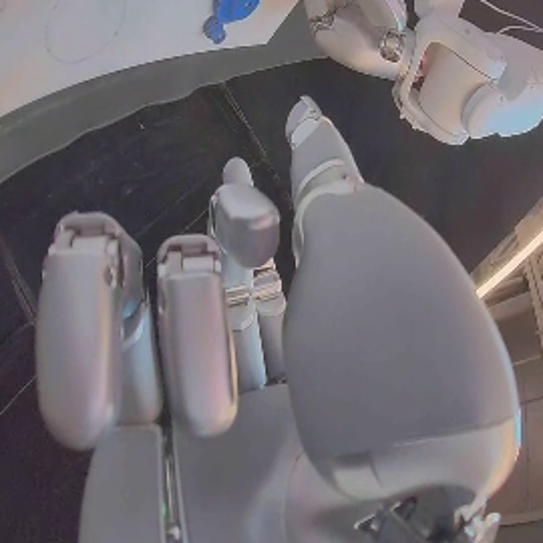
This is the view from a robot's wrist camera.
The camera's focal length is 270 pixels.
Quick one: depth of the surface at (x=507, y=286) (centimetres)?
229.2 centimetres
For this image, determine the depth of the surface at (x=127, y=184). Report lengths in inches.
28.9 inches
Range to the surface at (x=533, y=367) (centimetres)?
182.7 centimetres
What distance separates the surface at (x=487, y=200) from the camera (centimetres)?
94.4 centimetres
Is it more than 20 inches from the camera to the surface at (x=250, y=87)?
yes
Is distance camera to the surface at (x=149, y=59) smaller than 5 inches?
no
